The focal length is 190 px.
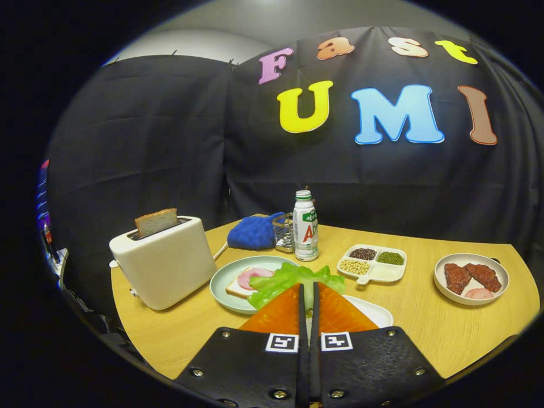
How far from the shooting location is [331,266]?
419 mm

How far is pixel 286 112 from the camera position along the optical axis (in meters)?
0.86

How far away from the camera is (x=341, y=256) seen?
454 mm

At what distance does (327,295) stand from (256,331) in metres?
0.06

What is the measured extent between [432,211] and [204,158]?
1.30 metres

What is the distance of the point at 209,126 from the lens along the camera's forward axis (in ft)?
3.71

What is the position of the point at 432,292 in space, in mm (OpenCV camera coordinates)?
(310, 206, 224)

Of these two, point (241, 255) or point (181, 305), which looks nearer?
point (181, 305)

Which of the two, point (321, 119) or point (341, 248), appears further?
point (321, 119)

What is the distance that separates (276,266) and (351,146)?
0.60 meters

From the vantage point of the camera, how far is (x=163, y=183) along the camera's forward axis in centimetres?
100.0

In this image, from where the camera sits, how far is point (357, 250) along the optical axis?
44.9 cm

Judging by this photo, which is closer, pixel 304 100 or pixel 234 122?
pixel 304 100

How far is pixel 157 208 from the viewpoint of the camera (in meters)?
0.99

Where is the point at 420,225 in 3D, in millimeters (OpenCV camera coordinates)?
(568, 94, 545)

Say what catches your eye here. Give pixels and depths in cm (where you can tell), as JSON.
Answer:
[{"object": "round bowl", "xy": [471, 279]}, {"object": "light wooden table", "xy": [441, 328]}, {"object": "blue cloth", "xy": [253, 232], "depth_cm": 58.7}, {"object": "leafy greens", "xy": [294, 281]}, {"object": "pale green plate", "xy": [226, 275], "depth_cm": 39.6}, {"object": "cream toaster", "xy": [165, 262], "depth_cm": 29.8}]

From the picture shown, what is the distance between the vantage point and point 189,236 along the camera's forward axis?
35.9cm

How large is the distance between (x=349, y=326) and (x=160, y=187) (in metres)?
1.19
